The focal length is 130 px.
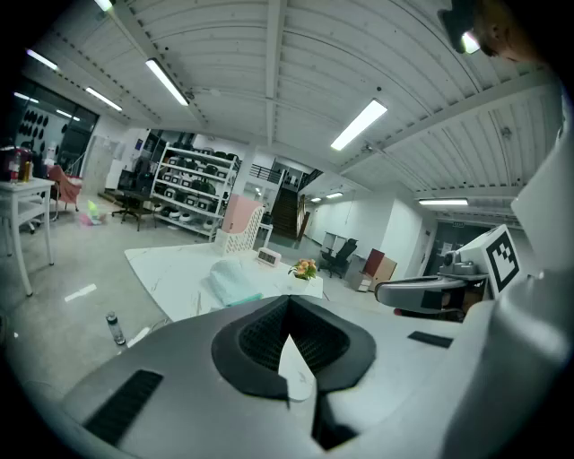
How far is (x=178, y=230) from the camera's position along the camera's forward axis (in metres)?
2.614

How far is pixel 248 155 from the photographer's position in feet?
10.346

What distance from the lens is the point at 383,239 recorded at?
113.79 inches

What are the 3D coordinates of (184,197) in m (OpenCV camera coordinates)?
(-2.490, -0.769, 2.776)

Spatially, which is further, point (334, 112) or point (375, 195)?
point (375, 195)

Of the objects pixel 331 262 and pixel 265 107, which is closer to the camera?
pixel 265 107

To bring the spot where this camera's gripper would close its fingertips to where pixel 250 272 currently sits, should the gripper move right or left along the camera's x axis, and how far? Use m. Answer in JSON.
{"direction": "left", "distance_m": 0.175}

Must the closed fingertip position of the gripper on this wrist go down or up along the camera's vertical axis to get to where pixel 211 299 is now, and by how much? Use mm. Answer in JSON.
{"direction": "down", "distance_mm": 145}

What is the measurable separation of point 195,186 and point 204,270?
10.560 feet

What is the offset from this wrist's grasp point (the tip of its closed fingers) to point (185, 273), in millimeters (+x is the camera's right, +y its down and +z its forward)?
(-354, 98, 274)

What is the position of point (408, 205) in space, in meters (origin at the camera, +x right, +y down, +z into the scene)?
(3.304, -0.644, 2.935)

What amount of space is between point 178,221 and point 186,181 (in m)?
1.005

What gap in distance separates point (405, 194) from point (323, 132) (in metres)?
2.729

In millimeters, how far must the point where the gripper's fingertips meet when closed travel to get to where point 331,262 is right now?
3526

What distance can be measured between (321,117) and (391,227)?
2923 mm

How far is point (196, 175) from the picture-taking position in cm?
285.6

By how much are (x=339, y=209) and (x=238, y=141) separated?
413.8 centimetres

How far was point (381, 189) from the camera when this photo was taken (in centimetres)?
333.0

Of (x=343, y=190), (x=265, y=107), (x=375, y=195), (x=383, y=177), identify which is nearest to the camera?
(x=265, y=107)

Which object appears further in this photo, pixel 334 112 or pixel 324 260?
pixel 324 260

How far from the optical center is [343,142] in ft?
6.290

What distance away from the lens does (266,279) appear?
1.895ft

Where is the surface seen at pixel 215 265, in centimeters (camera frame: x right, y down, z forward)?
(-23.8, 12.2, 41.3)

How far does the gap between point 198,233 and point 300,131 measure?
10.857 ft

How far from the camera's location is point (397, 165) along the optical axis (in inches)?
84.32

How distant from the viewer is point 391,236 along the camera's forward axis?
9.569ft

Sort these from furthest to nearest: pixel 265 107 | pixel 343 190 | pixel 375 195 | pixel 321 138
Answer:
pixel 343 190 → pixel 375 195 → pixel 321 138 → pixel 265 107
